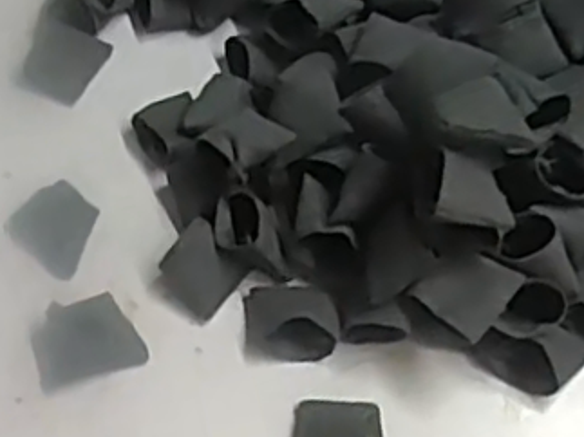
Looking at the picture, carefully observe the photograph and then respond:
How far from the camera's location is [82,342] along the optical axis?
1.504 feet

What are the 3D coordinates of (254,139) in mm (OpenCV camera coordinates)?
(-18, -37, 481)

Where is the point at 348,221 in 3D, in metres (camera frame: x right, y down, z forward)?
(0.025, 0.001, 0.464)

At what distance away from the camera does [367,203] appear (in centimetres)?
45.9

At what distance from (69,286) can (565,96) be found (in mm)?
243

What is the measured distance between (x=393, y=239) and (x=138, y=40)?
219 mm

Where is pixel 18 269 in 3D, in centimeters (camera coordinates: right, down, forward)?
(-13.2, 2.5, 49.4)

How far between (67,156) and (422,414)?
8.83 inches

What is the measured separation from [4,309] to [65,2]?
18.5 cm

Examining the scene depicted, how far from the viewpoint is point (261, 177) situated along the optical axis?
504mm

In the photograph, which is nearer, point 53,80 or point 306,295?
point 306,295

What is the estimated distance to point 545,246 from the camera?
45.3 centimetres

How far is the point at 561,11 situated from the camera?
1.616 ft

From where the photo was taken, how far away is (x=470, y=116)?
41.9cm

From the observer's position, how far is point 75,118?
548 mm

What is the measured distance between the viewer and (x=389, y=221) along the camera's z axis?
1.480 feet

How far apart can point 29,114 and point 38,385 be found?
0.163 metres

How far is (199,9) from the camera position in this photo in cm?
57.7

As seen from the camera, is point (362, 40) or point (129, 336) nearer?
point (129, 336)

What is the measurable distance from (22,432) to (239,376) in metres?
0.099
